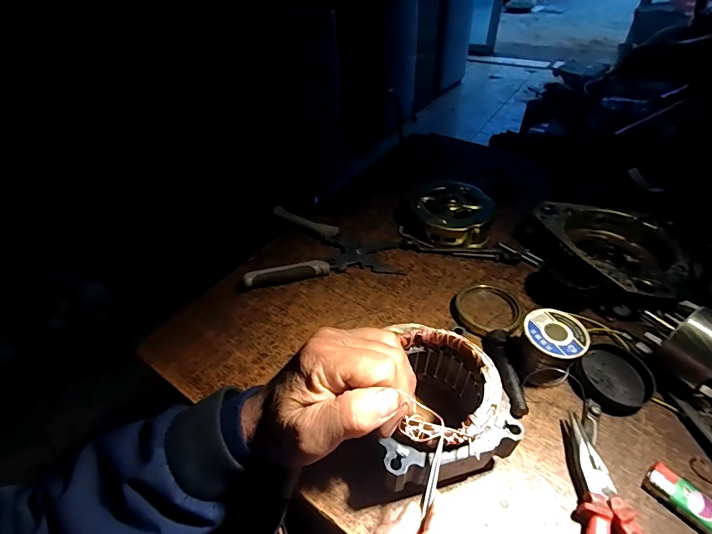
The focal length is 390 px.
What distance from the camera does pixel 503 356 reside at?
370mm

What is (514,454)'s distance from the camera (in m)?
0.320

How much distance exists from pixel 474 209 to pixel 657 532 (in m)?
0.352

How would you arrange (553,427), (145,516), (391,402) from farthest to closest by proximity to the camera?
(553,427)
(145,516)
(391,402)

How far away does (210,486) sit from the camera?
26.3cm

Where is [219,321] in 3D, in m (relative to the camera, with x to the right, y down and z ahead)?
(-0.149, 0.060, 0.416)

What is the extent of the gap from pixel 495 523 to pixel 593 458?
0.091 m

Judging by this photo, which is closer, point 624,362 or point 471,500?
point 471,500

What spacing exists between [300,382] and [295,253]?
273 millimetres

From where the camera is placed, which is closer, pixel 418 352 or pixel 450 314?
pixel 418 352

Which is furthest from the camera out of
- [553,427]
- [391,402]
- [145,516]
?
[553,427]

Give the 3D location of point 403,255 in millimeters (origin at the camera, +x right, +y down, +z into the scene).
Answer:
(58, -13, 492)

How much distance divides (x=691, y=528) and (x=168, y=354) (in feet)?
1.464

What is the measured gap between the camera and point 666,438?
0.326 m

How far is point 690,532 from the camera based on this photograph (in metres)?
0.280

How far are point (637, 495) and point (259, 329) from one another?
1.131 feet

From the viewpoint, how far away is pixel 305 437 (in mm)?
223

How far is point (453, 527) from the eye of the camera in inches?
11.01

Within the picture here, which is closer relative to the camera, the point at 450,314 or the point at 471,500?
the point at 471,500

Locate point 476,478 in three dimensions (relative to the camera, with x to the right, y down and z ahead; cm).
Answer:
(9.3, 16.5, 30.6)

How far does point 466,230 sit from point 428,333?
0.209m

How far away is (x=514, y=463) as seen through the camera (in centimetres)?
31.5

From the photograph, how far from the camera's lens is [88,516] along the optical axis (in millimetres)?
253
